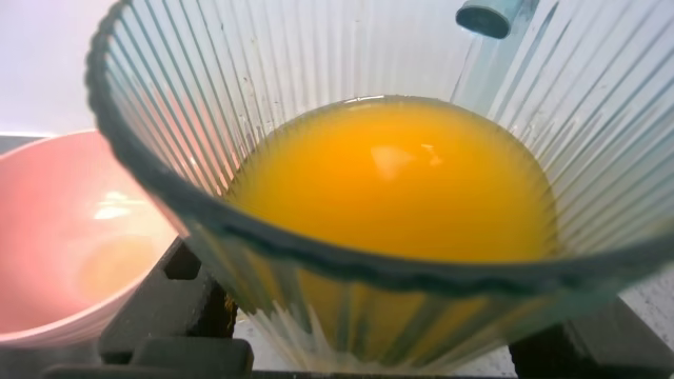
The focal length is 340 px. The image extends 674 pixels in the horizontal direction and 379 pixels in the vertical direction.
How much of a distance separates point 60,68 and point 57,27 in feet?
0.126

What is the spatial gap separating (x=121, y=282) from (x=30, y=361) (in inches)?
2.44

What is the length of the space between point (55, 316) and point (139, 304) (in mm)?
206

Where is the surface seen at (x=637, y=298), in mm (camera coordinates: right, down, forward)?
(230, 80, 257)

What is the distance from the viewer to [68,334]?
6.30 inches

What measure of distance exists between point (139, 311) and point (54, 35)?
323mm

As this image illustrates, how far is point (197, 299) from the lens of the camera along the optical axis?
7.3cm

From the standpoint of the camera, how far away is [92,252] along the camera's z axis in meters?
0.247

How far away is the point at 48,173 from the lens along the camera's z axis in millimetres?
237

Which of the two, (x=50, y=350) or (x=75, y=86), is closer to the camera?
(x=50, y=350)

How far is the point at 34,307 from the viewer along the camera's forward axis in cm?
20.8

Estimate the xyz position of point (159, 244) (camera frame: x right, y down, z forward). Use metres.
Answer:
(-0.131, 0.039, 0.255)

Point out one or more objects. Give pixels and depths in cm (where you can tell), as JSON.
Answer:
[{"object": "cup", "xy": [315, 262]}, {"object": "liquid", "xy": [400, 180]}, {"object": "pink bowl", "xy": [63, 253], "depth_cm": 23.7}]

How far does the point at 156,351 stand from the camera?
6.0 cm

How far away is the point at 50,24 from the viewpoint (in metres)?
0.272

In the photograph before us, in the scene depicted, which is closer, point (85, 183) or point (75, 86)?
point (85, 183)

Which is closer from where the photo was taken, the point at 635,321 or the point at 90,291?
the point at 635,321

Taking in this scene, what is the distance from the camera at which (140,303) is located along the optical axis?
0.070 metres
